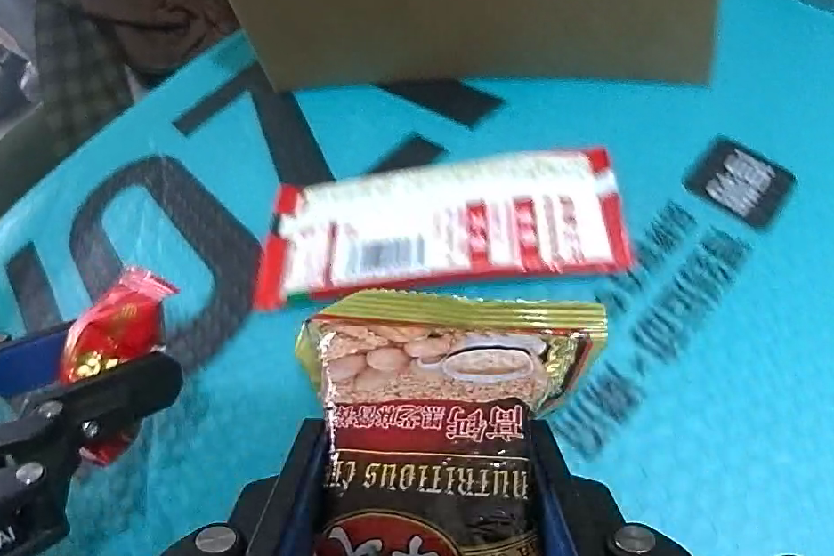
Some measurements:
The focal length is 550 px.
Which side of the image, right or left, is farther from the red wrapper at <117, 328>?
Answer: right
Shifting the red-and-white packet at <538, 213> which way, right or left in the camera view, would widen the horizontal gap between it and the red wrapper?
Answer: right
